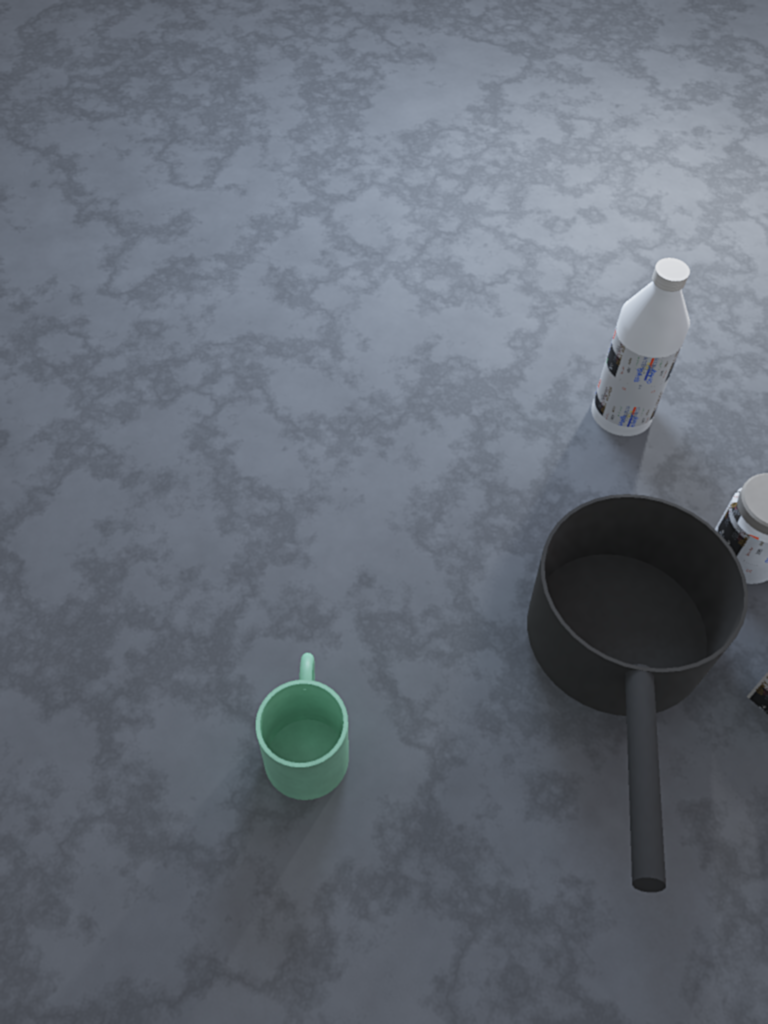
[request] Need depth of pixel (x=213, y=299) from the camera.
[reply] 108 centimeters
[request] Please report the distance between the lens and the bottle at (x=643, y=352).
[reply] 88 centimeters
[request] Could you estimate how far the mug at (x=303, y=736) is from the camera?
[reply] 78 centimeters
[request] i need the depth for the pot at (x=634, y=613)
[reply] 85 centimeters
[request] Pixel (x=539, y=524): more than 170 centimeters from the lens or not? Reply YES or NO.
[reply] NO
[request] Distance between the pot at (x=634, y=613) and the mug at (x=303, y=736) please
[reply] 32 centimeters
[request] What's the distance from my viewpoint to pixel (x=544, y=658)?
[reply] 81 centimeters
